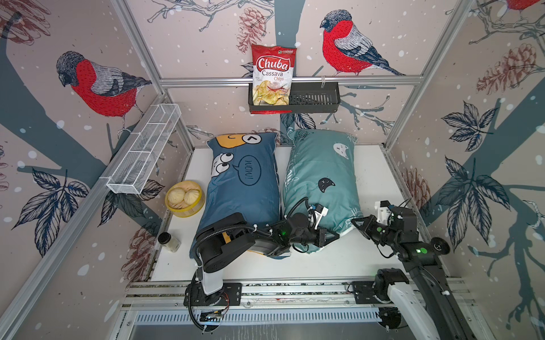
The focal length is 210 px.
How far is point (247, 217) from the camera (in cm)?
80.8
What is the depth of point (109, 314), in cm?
67.9
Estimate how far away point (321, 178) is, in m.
0.883
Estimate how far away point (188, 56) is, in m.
0.894
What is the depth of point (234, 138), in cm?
107.0
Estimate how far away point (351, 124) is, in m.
1.176
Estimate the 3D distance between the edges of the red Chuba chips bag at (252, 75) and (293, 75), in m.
0.175
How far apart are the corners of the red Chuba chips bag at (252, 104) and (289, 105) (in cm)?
16.4
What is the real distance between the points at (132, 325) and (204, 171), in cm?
66.4
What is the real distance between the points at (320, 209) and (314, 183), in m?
0.145
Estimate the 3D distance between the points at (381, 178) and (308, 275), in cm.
63.0
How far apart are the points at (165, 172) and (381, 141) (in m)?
1.241
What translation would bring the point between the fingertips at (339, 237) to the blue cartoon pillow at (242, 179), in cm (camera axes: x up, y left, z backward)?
20.6, 38.3, -13.3
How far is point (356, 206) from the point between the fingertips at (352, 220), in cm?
9.1
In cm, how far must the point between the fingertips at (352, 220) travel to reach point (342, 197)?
10.1
